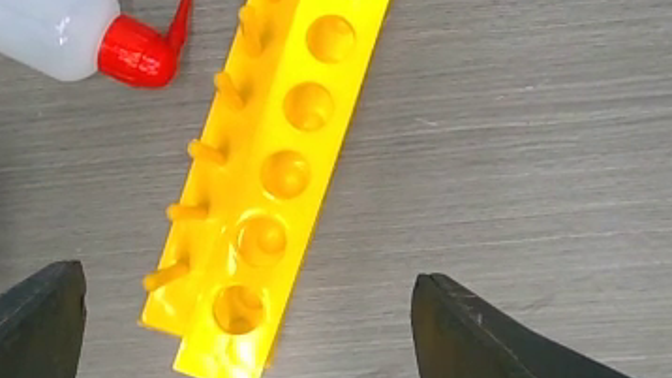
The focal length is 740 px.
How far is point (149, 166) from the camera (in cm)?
42.3
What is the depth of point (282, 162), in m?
0.329
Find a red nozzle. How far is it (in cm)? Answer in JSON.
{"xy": [136, 53], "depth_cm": 38.1}
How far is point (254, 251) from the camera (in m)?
0.327
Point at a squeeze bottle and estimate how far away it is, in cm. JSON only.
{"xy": [44, 12], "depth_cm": 37.7}
